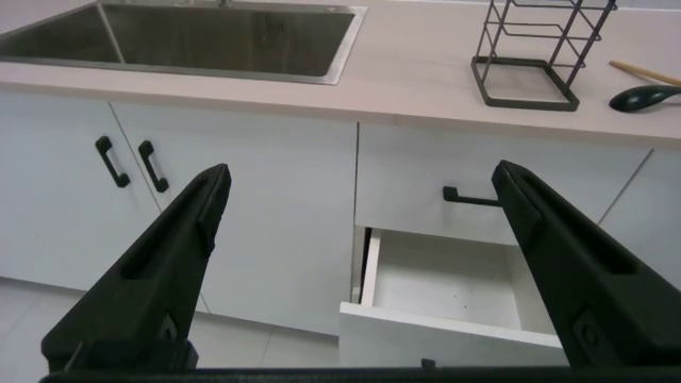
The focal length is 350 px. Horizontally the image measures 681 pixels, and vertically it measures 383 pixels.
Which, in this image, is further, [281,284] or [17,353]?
[17,353]

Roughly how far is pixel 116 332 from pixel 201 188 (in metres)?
0.052

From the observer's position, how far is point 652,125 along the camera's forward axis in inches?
16.95

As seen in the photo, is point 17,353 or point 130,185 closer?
point 130,185

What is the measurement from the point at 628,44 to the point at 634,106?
13.09 inches

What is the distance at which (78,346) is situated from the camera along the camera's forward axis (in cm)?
6.2

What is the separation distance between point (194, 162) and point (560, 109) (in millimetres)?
544

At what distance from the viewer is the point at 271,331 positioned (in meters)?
0.976

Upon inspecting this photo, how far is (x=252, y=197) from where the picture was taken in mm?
602

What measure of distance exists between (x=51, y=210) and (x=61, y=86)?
364mm

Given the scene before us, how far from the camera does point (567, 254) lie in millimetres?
89

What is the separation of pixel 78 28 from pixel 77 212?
0.439 m

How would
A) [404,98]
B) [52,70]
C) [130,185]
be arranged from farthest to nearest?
[130,185]
[52,70]
[404,98]

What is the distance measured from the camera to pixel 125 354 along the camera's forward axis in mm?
65

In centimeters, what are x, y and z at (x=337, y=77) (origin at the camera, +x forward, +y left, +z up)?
(51.9, 0.3, 17.9)

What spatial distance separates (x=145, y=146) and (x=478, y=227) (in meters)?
0.550

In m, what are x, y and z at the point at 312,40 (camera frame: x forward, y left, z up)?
(0.818, 0.064, 0.369)

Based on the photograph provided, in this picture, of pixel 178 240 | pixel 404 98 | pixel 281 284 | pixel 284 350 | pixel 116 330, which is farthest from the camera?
pixel 284 350

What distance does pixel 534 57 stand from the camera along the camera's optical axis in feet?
1.986

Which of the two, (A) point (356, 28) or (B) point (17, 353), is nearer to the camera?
(A) point (356, 28)

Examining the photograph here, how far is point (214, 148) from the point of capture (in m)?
0.545

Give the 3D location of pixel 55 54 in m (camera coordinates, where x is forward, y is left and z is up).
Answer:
(0.741, 0.609, 0.306)

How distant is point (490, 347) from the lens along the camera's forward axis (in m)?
0.479
